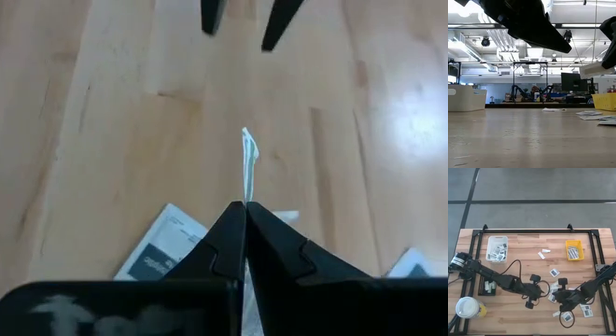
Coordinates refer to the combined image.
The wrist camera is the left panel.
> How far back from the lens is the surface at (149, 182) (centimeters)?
Its depth is about 18.8 centimeters.
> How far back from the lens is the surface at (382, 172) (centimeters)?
Its depth is about 24.5 centimeters.
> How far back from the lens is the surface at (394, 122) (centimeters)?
Its depth is about 27.0 centimeters.
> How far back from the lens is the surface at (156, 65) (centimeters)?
Its depth is about 22.0 centimeters.
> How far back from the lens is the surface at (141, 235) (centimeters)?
Its depth is about 17.6 centimeters.
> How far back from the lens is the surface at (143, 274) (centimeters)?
Its depth is about 16.7 centimeters.
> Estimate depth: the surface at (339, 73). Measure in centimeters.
Roughly 27.2 centimeters.
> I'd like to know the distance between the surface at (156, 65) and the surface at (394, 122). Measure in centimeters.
I get 21.0 centimeters.
